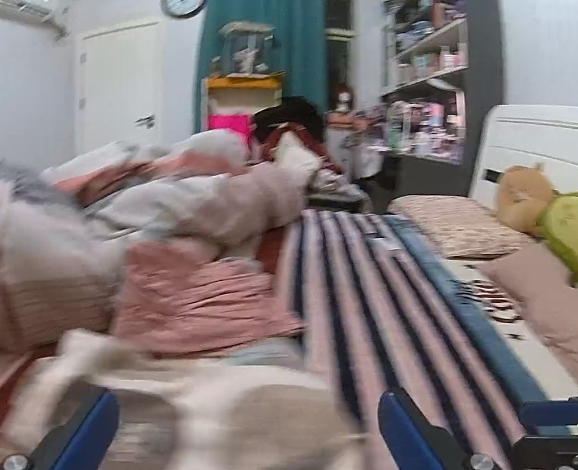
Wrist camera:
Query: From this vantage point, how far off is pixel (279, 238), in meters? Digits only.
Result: 1.073
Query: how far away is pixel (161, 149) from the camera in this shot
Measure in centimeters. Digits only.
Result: 86.3
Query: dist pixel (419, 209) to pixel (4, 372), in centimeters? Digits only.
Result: 143.4
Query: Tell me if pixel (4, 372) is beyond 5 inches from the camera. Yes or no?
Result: yes
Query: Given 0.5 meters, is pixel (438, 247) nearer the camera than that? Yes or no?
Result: no
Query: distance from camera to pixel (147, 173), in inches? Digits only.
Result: 30.8
